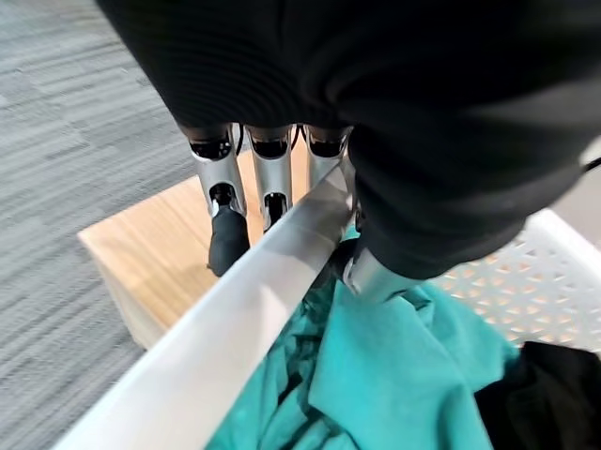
(1) the depth at the spot at pixel (292, 380)?
Solution: 13.8 centimetres
(2) So how far away from us is the spot at pixel (163, 371) in this picture?
Solution: 6.9 centimetres
(3) depth of the spot at pixel (344, 138)
Solution: 11.8 centimetres
(4) Is the spot at pixel (327, 244) more in the foreground than the spot at pixel (304, 368)?
Solution: Yes
(5) What's the depth of the spot at pixel (158, 81) in this frame?
Solution: 7.1 centimetres
(6) How far does the spot at pixel (175, 436) lie from the point of view of this shot?
Solution: 6.7 centimetres
